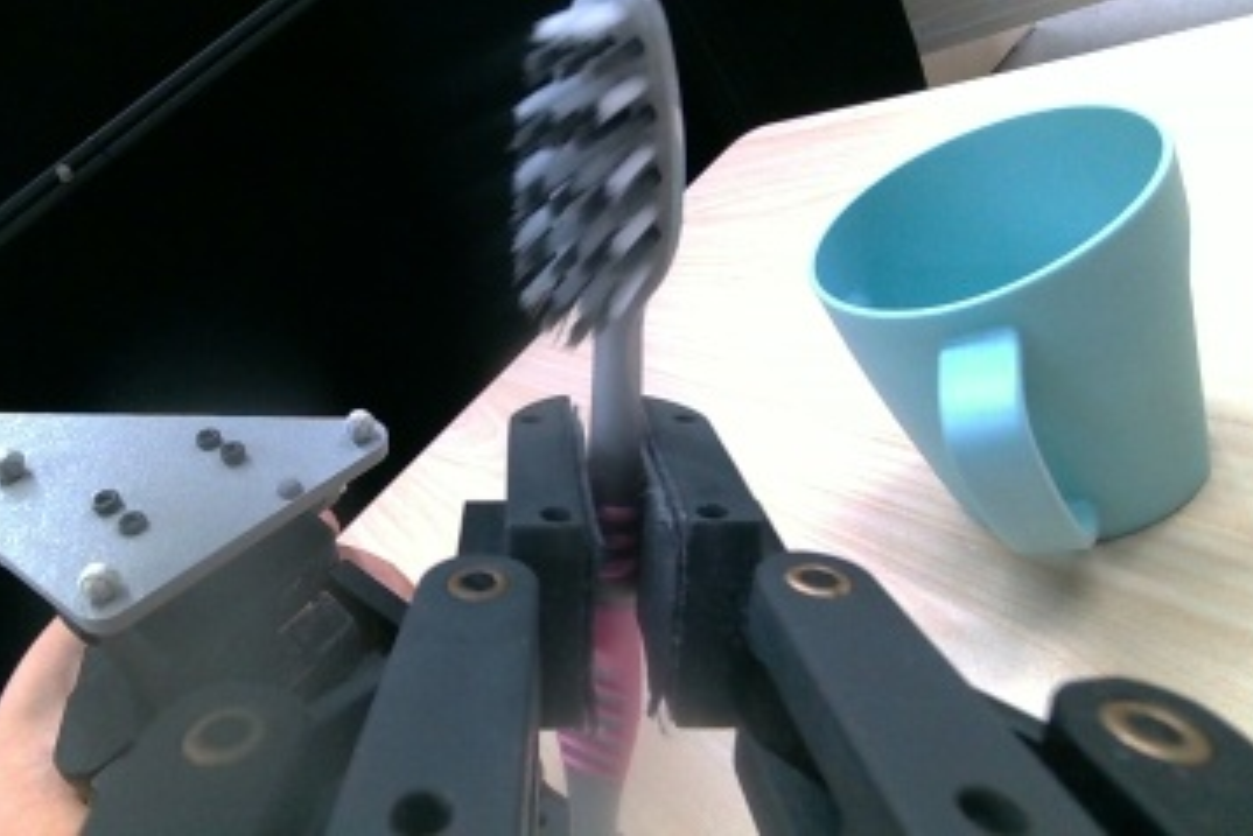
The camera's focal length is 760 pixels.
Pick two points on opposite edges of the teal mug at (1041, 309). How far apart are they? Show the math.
Physical span ~ 12.3 cm
Endpoints: (955, 137), (1147, 522)
Apparent span = sqrt((1147 - 955)**2 + (522 - 137)**2) = 430 px
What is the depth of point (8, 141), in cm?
99.2
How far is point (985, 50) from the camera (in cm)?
185.9
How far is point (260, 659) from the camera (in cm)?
16.3
